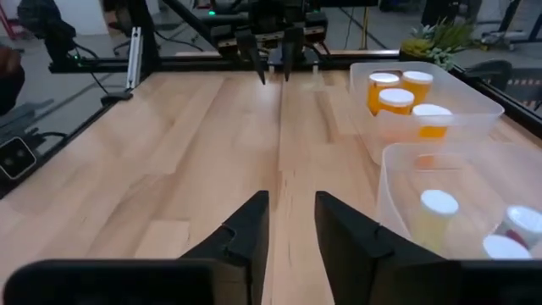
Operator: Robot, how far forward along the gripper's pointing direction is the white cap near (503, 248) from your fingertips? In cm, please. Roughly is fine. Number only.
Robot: 5
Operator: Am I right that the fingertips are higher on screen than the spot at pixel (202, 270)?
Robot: yes
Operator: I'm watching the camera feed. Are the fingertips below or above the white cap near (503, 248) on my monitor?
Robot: above
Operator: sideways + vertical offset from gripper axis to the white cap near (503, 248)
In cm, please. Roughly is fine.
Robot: right by 14, down by 7
